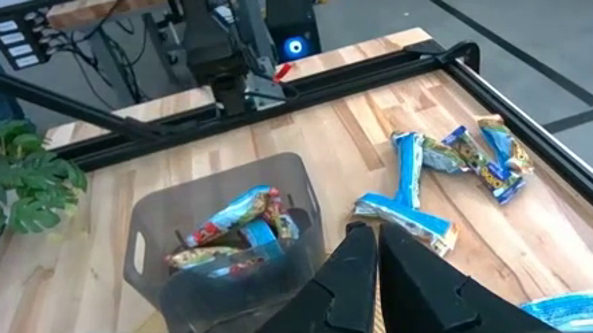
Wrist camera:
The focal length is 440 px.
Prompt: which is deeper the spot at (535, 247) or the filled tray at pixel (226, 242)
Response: The filled tray at pixel (226, 242)

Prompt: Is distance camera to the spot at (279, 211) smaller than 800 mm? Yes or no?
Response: Yes

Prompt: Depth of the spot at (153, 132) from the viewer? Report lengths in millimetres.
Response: 722 mm

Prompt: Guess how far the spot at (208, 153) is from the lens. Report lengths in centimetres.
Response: 70.3 cm

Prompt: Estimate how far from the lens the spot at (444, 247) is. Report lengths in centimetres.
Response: 44.9 cm

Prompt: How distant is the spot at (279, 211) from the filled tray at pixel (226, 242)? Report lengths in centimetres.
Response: 7.0 cm

